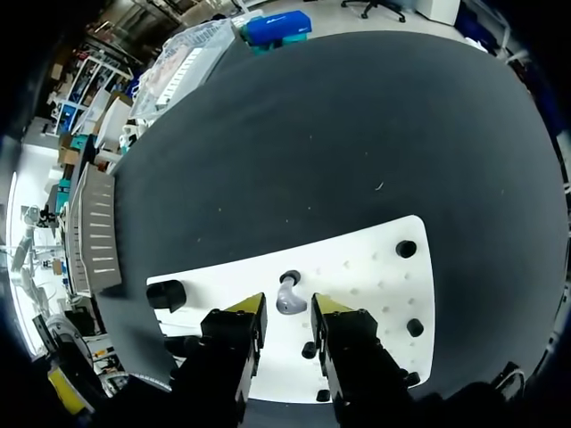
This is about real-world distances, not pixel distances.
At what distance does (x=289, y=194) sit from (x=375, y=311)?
0.11 m

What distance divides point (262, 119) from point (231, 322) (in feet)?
0.53

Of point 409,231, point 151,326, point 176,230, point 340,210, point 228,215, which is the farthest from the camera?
point 151,326

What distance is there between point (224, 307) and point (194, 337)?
0.06 m

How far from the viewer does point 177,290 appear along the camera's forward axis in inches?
5.71

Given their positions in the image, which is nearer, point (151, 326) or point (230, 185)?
point (230, 185)

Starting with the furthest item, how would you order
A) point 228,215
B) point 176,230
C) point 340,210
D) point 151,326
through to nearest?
point 151,326, point 176,230, point 228,215, point 340,210

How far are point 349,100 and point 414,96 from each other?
65 millimetres

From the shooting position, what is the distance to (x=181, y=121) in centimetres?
18.9

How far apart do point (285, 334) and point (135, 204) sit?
27.1 centimetres

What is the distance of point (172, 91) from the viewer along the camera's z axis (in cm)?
37.2

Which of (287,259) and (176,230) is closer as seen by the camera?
(287,259)

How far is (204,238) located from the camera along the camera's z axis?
0.17m

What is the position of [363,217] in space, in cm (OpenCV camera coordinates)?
(5.2, -0.5, 12.6)

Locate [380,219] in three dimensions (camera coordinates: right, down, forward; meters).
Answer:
(0.064, -0.003, 0.122)

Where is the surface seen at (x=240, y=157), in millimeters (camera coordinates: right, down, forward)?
(-44, -60, 157)

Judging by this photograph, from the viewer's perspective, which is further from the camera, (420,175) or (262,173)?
(262,173)

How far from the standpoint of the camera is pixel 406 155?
4.60 inches

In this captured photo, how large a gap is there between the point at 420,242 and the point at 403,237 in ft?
0.04

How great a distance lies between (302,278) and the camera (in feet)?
0.42

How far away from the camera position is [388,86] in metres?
0.12

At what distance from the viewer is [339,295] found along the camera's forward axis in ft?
0.39

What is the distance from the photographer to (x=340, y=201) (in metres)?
0.13
